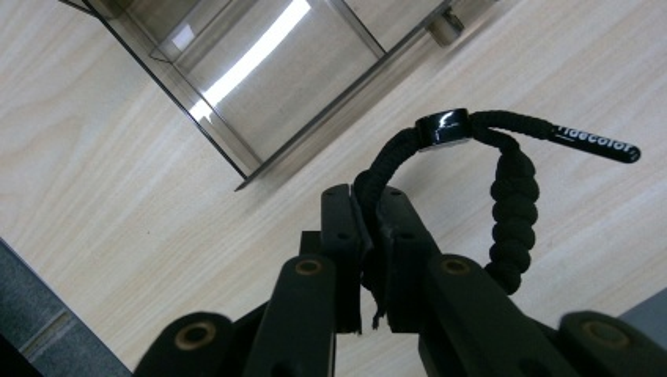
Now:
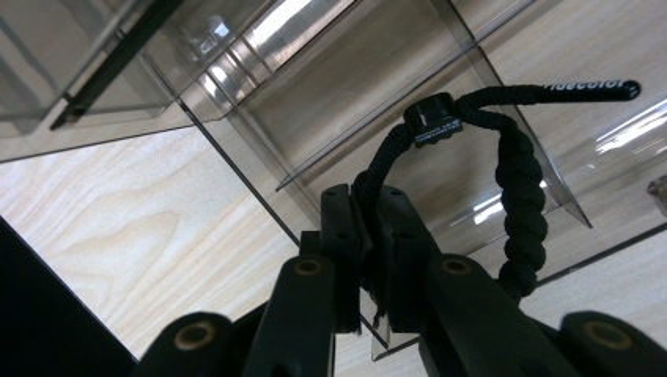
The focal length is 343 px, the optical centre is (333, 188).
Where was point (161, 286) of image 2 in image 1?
[68, 195]
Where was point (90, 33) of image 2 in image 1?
out of view
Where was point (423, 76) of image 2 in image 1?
out of view
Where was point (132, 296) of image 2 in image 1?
[41, 211]
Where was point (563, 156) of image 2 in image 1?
[379, 21]
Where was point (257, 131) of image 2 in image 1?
[144, 30]
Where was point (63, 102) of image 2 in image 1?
out of view
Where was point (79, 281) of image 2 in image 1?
out of view
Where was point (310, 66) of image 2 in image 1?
out of view
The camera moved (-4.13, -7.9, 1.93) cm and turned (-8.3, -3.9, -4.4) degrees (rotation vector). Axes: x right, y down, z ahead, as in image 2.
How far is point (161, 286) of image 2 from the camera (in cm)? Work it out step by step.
Same point in image 1: (68, 195)
Lens distortion: small
Corrected for the turn = (68, 195) rotated by (8.3, 3.9, 4.4) degrees = (103, 127)
Parallax in y = 127 - 286 = -159 px
Pixels from centre = 127 - 188 = -61 px
Depth = (focal length * move down - pixels from centre * move ahead) / parallax = (343 * (-7.9) - (-61) * 1.93) / (-159) = (-2709.7 - (-117.73)) / (-159) = -2591.97 / (-159) = 16.3 cm
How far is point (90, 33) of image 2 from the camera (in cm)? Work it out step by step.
Same point in image 1: out of view, so can't triangulate
Estimated depth: about 5.3 cm
